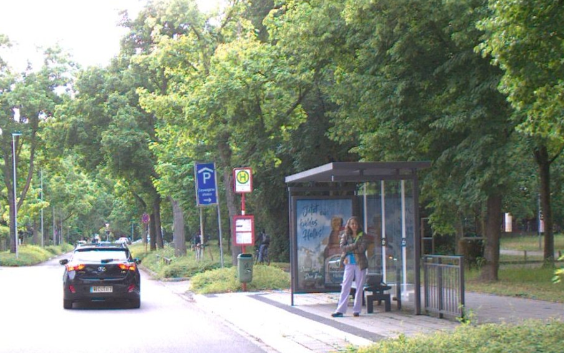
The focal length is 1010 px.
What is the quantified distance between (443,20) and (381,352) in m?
15.7

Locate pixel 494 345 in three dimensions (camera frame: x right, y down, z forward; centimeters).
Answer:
(183, 139, 878)

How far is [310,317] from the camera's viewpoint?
16866 millimetres

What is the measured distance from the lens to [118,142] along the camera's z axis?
47.4 m

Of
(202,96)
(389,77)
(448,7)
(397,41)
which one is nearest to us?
(448,7)

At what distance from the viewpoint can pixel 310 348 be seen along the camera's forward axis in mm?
12523

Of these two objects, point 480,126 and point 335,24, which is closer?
point 480,126

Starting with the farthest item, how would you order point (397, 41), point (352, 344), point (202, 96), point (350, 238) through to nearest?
1. point (202, 96)
2. point (397, 41)
3. point (350, 238)
4. point (352, 344)

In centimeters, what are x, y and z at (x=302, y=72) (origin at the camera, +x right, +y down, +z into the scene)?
(51, -257, 2652)

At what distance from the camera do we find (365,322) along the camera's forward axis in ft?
51.1

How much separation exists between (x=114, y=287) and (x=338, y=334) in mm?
9347

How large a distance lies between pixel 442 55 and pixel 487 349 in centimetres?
1810

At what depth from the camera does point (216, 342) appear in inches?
583

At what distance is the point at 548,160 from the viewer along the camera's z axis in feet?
104

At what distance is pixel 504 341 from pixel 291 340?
5225 mm

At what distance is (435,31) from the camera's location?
2606cm

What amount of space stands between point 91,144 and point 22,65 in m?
17.1

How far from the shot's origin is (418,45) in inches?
1038

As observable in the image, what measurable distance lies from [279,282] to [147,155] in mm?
23296

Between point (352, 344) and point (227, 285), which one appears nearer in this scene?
point (352, 344)

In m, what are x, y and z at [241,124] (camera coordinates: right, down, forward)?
(-1.14, -1.40, 28.16)

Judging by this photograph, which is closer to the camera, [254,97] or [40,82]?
[254,97]

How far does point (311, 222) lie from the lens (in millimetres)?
20380
